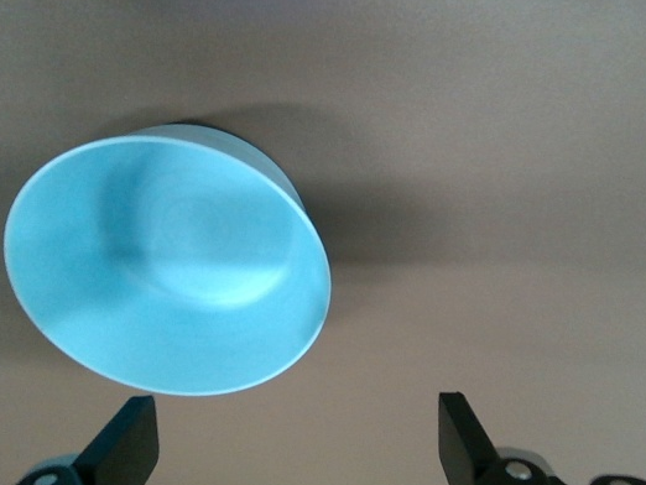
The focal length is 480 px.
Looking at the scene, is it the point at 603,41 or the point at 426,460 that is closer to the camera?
the point at 603,41

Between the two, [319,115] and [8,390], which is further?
[8,390]

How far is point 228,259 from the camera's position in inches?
8.99

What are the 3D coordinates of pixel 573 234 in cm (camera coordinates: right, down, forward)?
(11.6, -0.4, 21.9)

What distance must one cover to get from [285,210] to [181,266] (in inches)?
2.39

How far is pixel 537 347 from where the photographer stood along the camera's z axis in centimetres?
25.7

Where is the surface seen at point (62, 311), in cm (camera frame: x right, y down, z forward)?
(-11.0, 2.9, 20.4)

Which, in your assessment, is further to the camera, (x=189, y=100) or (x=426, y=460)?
(x=426, y=460)

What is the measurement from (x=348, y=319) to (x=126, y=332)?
4.22 inches

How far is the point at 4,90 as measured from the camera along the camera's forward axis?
0.189 m

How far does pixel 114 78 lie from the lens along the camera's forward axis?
186 mm

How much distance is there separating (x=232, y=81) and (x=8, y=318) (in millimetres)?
181

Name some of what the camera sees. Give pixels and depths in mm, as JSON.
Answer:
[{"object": "bowl", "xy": [166, 264], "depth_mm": 231}]

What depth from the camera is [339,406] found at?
286mm

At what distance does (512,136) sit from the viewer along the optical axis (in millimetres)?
194

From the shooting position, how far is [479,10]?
0.169m

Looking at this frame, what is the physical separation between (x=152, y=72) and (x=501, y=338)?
0.691ft

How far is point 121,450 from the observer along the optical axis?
0.126m
